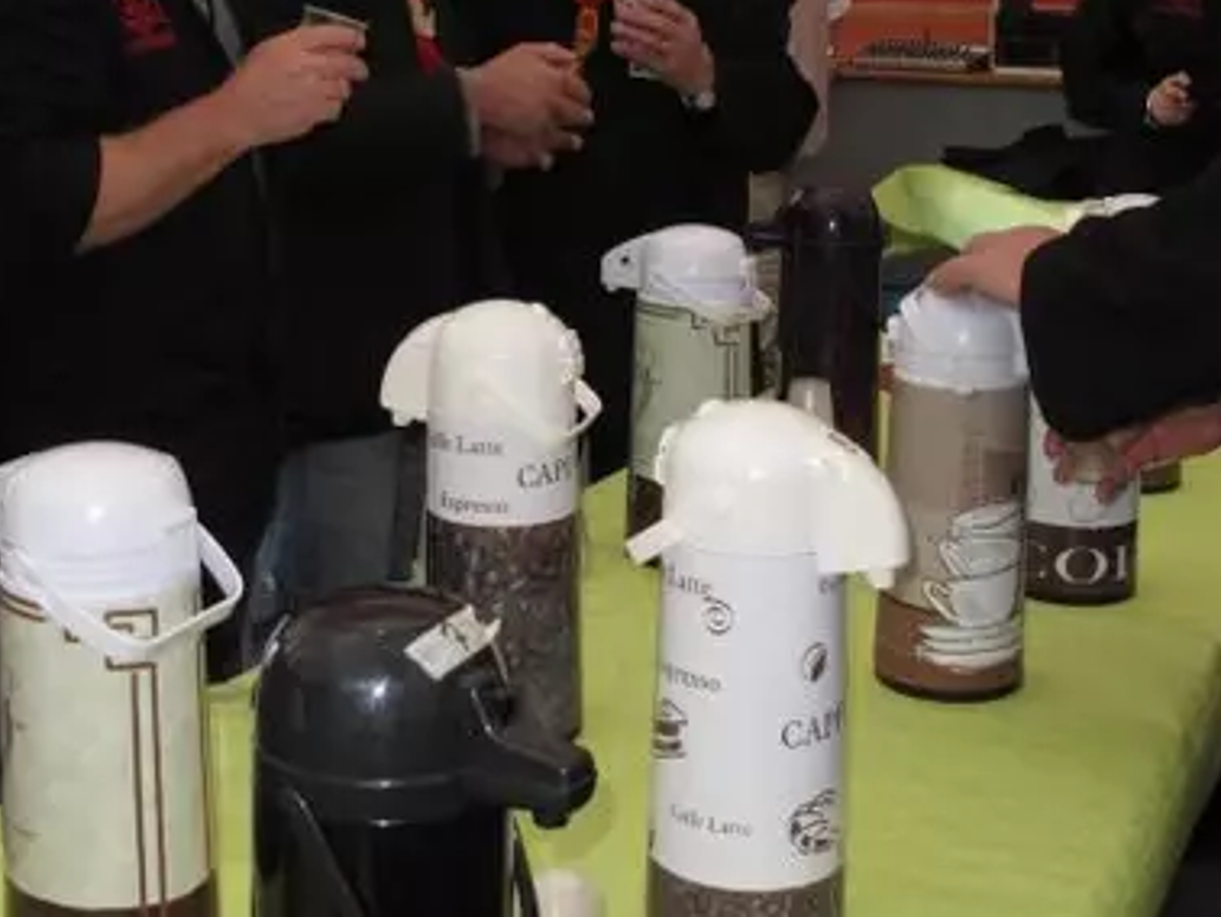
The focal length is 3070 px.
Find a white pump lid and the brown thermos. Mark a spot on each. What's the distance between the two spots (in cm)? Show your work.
White pump lid: pixel (773, 492), depth: about 219.4 cm
Brown thermos: pixel (957, 502), depth: about 269.3 cm
Difference in the image plane: about 20.6 cm
Depth difference = 269.3 - 219.4 = 49.9 cm
Straight-line distance = sqrt(difference in the image plane^2 + depth difference^2) = sqrt(20.6^2 + 49.9^2) = 54.0 cm
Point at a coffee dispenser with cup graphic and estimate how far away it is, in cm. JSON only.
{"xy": [505, 482], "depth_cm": 251.3}
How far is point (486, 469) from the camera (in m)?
2.509
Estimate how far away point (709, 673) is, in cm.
221.0
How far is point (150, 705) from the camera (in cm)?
211.4
